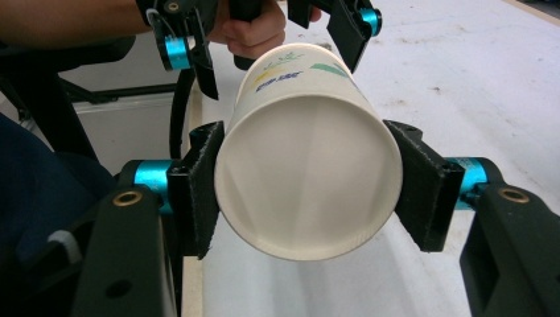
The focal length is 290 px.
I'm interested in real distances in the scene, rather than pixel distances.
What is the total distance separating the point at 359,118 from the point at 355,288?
0.452ft

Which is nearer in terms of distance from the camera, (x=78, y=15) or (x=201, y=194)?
(x=201, y=194)

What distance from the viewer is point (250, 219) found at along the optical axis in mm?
92

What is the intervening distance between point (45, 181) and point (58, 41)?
0.182 metres

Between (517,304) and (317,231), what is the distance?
51 millimetres

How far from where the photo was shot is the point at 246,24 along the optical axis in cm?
23.6

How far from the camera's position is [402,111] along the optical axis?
292 mm

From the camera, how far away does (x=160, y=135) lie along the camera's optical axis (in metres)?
1.247

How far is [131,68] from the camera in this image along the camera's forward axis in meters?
1.614

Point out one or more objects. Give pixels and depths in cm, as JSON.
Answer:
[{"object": "cup", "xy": [308, 178], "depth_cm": 8.5}]

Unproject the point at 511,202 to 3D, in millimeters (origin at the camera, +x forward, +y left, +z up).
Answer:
(66, -54, -10)

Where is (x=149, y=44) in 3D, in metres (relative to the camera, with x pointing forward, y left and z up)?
(1.795, 0.816, 0.715)

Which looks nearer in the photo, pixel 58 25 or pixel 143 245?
pixel 143 245

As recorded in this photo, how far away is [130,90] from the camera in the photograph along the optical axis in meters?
1.437

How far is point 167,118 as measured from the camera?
132.6 centimetres

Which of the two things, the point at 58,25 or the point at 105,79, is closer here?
the point at 58,25

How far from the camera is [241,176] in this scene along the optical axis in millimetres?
87

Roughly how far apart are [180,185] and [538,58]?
0.458m
